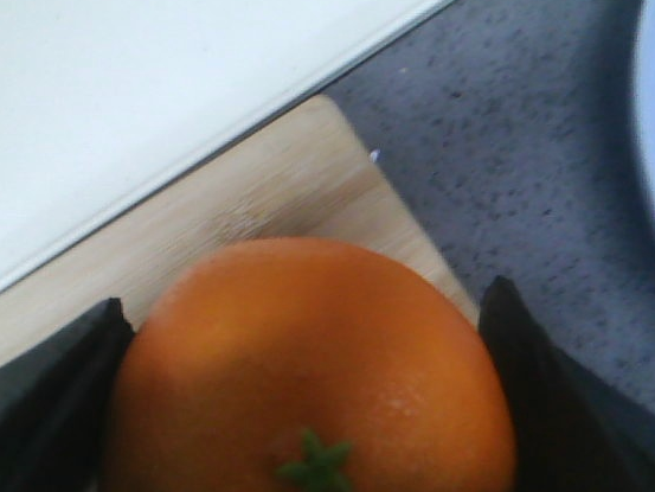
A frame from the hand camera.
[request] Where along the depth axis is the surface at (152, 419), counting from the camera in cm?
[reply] ~8.6 cm.
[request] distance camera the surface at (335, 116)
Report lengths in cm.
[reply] ~17.2 cm.
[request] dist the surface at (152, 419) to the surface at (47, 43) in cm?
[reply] ~16.0 cm.
